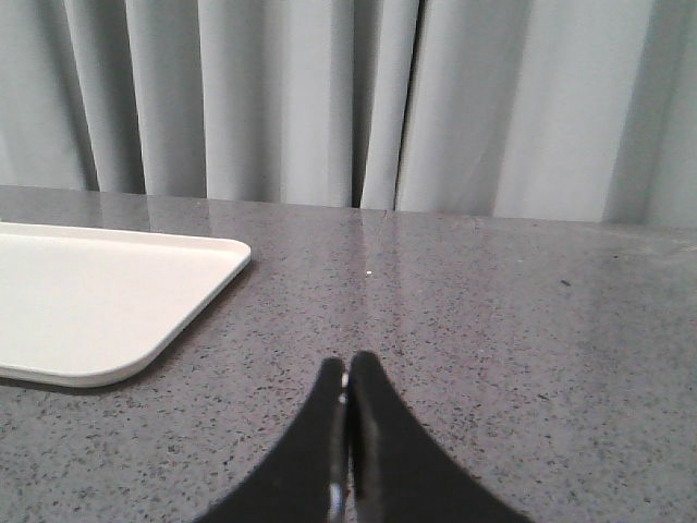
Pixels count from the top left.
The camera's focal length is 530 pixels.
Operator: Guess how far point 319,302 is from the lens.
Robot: 40.3 cm
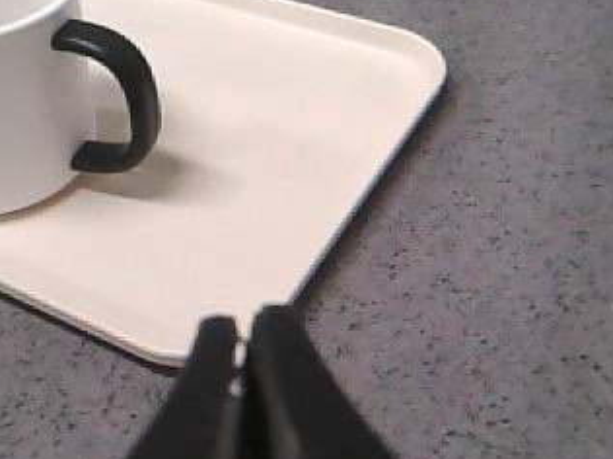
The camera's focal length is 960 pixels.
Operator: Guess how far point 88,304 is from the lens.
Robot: 34.3 cm
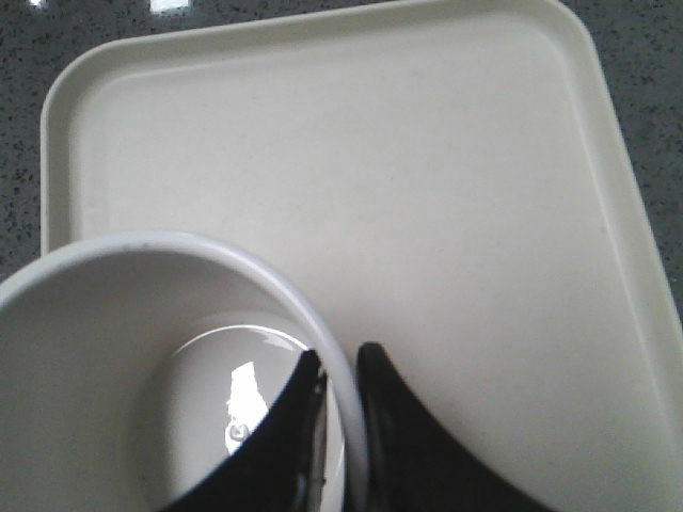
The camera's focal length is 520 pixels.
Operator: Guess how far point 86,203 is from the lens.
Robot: 21.3 cm
